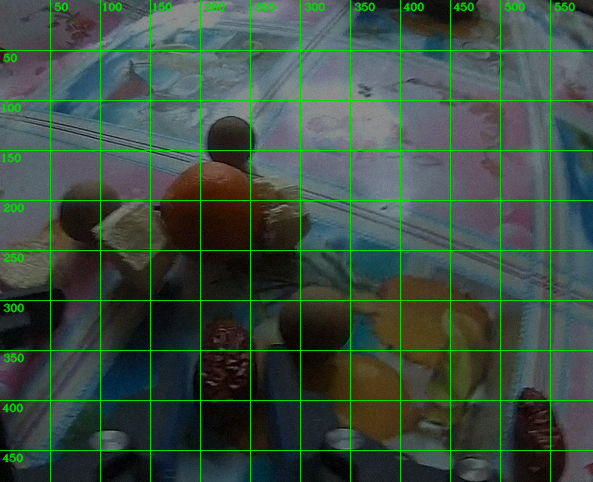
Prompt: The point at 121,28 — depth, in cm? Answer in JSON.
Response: {"answer_cm": 28.3}

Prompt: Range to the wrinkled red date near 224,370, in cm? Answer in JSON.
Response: {"answer_cm": 11.4}

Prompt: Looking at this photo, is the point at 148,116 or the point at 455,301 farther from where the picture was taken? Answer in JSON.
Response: {"answer": "point at 148,116"}

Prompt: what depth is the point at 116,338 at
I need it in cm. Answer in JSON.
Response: {"answer_cm": 13.1}

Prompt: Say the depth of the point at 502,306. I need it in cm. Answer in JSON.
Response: {"answer_cm": 14.5}

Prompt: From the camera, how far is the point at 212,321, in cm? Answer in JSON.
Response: {"answer_cm": 13.5}

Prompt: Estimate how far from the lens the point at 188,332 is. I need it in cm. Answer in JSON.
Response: {"answer_cm": 13.5}

